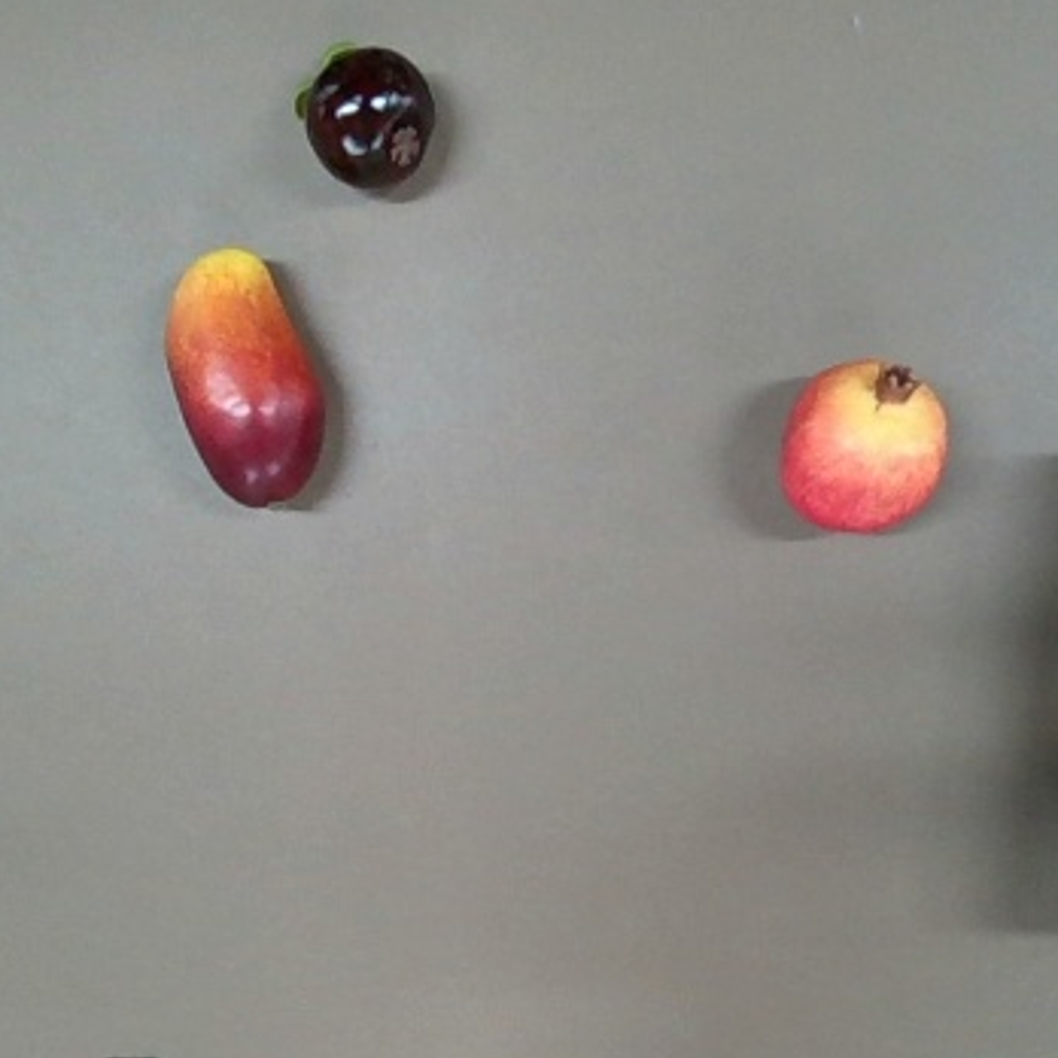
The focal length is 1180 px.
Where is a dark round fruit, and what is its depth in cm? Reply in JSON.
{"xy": [369, 114], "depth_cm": 53.4}
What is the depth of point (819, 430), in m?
0.531
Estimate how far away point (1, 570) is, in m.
0.624
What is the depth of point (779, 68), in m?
0.567
